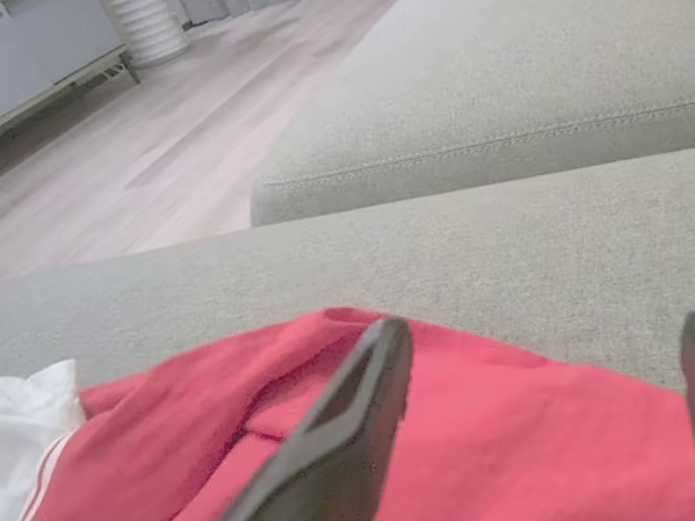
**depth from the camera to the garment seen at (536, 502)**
168 millimetres

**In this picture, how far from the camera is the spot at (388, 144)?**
651 millimetres

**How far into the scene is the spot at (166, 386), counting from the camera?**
246 millimetres

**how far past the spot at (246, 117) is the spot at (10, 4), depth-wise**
537 millimetres

